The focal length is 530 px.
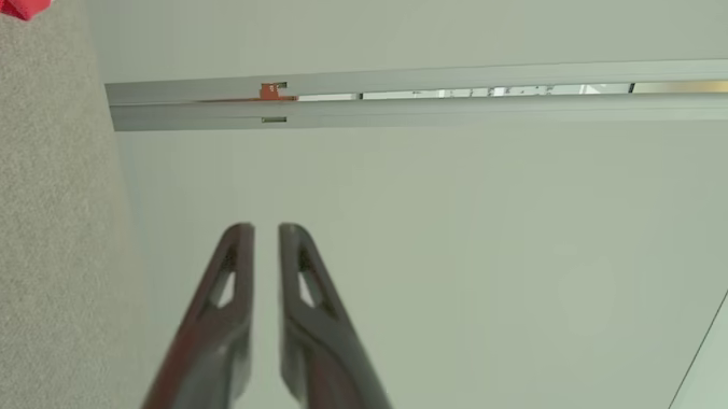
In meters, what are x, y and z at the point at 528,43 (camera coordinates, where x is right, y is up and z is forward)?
(0.194, 0.196, 0.697)

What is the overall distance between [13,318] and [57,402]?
0.072 meters

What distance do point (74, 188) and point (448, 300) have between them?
64.4 centimetres

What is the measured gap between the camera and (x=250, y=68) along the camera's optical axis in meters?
0.688

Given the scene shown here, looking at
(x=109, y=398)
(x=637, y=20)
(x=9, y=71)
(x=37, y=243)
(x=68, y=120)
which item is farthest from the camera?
(x=637, y=20)

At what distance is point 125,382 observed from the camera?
381 millimetres

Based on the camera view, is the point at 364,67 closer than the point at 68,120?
No

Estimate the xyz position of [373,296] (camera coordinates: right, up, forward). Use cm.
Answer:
(1.2, -14.5, 84.7)

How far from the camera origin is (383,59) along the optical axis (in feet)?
2.327

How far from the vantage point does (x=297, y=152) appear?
0.752 meters

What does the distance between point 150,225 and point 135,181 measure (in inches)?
3.16

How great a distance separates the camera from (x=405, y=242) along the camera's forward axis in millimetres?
803

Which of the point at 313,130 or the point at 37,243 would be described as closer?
the point at 37,243

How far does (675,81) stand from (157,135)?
664 millimetres

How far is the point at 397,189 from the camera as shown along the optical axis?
31.10 inches

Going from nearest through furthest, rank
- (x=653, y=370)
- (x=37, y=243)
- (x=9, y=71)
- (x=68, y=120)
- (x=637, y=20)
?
(x=9, y=71), (x=37, y=243), (x=68, y=120), (x=637, y=20), (x=653, y=370)

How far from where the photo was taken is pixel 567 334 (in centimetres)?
89.7

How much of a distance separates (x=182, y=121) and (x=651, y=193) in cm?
64.3

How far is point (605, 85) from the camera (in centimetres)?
72.0

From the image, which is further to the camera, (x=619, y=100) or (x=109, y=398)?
(x=619, y=100)

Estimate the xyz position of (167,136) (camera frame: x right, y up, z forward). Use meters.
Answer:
(-0.278, 0.099, 0.714)

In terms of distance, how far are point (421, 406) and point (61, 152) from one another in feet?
2.638

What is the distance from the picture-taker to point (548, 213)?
31.18 inches
